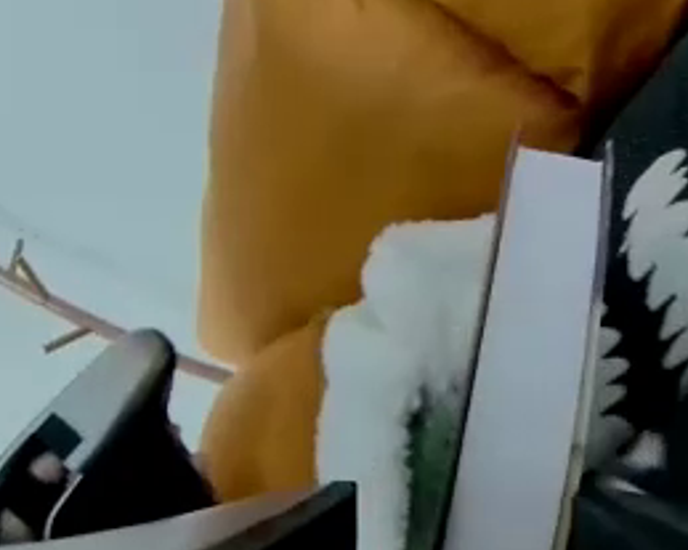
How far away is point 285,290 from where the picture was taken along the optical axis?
0.41m

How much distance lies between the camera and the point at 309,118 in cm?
32.3

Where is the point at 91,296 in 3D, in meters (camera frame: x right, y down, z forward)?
(-0.650, 0.051, 1.010)

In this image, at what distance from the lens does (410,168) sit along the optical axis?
0.31m

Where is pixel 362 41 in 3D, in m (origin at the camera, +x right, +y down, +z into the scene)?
(0.007, -0.171, 0.275)

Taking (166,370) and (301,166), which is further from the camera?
(301,166)

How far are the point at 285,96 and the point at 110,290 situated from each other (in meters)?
0.84

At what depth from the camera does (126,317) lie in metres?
1.03

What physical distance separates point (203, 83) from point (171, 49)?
0.196ft

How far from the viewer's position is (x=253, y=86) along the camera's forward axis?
33.3cm

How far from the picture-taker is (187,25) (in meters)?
0.45

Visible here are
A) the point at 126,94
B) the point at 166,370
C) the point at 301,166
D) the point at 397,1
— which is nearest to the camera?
the point at 166,370

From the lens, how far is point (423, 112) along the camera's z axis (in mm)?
285

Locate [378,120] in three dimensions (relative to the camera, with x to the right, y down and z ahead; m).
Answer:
(0.023, -0.121, 0.305)

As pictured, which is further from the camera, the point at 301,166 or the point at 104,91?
the point at 104,91

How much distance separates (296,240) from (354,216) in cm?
6.6

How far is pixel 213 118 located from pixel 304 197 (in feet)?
0.40

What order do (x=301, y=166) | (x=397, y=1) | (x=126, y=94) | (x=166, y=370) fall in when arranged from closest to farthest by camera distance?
(x=166, y=370)
(x=397, y=1)
(x=301, y=166)
(x=126, y=94)

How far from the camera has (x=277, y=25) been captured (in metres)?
0.30

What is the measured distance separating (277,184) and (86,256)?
72.5 centimetres

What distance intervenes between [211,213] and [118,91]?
0.29m

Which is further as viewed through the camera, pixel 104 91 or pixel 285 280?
pixel 104 91

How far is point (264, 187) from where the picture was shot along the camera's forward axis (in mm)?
376
